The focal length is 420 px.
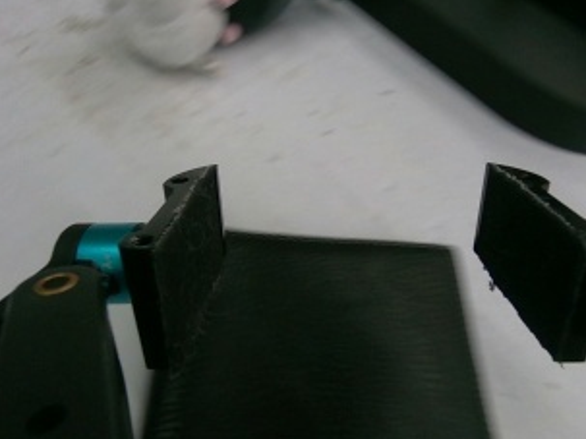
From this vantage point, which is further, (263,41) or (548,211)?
(263,41)

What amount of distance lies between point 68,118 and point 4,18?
0.272 feet

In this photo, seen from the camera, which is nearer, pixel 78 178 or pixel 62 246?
pixel 62 246

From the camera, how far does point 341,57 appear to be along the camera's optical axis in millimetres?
245

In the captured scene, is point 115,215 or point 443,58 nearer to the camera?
point 115,215

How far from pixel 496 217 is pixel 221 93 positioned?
0.516 ft

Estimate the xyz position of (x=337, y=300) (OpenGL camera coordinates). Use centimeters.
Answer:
(1.7, -3.1, -16.1)

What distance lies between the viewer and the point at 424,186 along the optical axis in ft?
0.66

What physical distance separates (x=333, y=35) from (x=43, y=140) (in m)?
0.17

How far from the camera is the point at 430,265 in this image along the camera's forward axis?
0.17 m

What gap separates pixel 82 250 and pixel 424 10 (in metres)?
0.22

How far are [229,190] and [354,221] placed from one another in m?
0.06

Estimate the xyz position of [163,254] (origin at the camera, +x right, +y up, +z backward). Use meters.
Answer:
(-0.023, -0.006, -0.076)

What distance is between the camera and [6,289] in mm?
153

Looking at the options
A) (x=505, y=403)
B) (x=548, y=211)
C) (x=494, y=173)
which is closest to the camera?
(x=548, y=211)

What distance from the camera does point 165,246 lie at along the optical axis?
3.05 inches

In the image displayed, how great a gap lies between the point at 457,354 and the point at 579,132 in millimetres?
145

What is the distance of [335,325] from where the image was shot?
0.511ft

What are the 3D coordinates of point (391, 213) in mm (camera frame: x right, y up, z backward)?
(45, 3, -189)

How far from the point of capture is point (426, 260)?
0.18 m

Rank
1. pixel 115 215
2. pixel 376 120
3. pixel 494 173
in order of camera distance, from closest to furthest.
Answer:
pixel 494 173 < pixel 115 215 < pixel 376 120

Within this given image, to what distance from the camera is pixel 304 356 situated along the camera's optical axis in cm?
14.8

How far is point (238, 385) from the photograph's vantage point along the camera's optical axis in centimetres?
14.1
